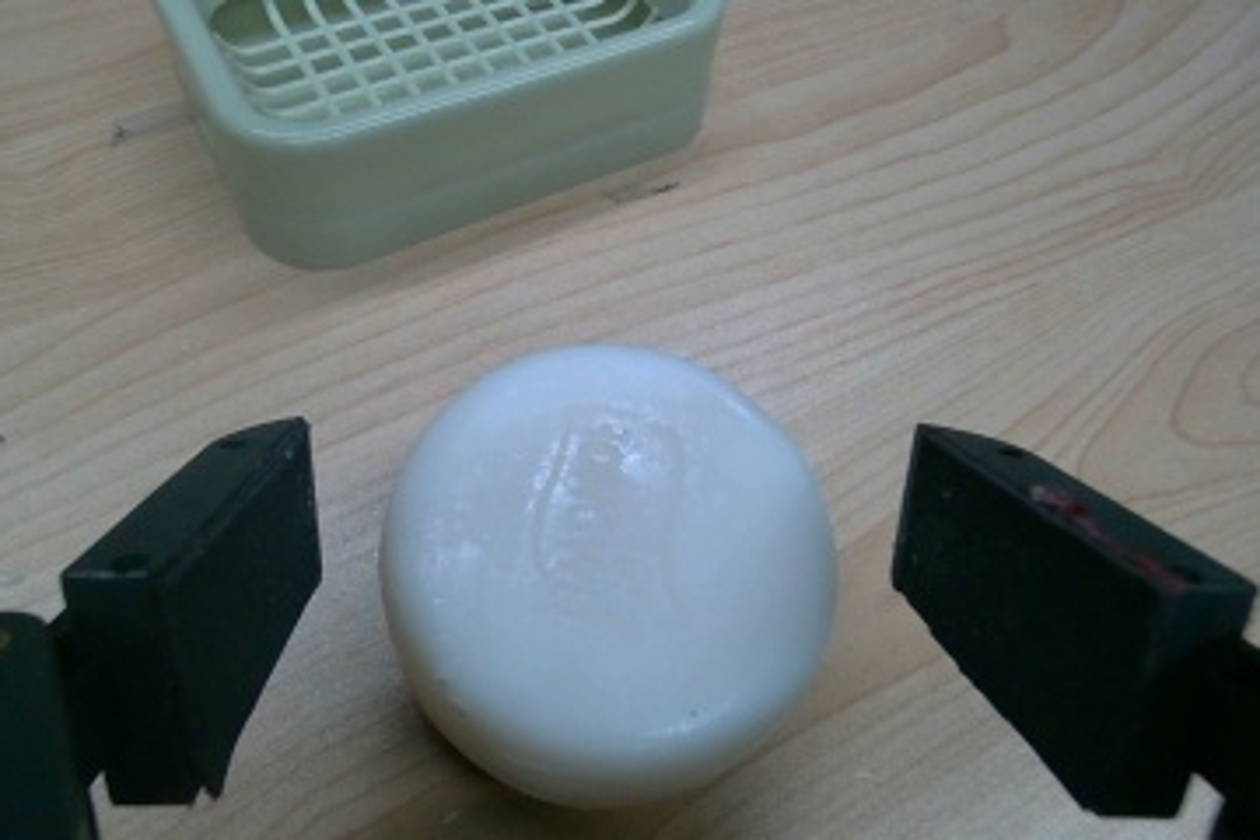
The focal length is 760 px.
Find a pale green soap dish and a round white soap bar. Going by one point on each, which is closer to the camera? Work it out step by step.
Pale green soap dish: at (400, 113), depth ≈ 15.0 cm
Round white soap bar: at (610, 551), depth ≈ 10.1 cm
Comparison: 10.1 < 15.0
Answer: round white soap bar
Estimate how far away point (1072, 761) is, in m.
0.07
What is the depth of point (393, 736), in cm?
12.2
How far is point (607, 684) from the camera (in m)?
0.09
